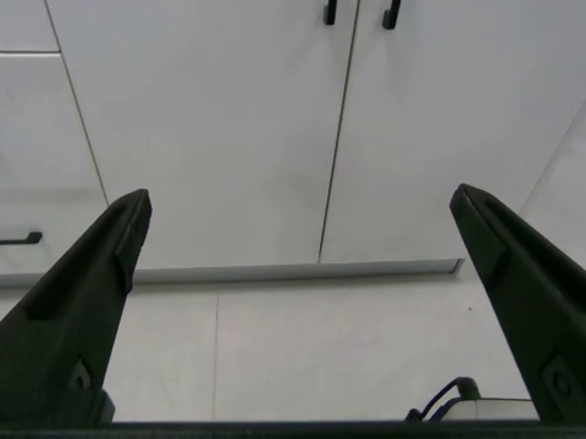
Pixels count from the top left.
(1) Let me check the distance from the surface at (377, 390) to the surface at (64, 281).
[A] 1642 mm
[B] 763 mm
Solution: B
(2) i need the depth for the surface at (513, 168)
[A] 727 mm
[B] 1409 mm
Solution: A
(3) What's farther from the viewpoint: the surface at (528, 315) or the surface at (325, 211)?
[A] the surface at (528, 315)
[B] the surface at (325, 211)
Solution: B
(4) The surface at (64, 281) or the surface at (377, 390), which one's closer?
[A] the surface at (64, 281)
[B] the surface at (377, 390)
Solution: A
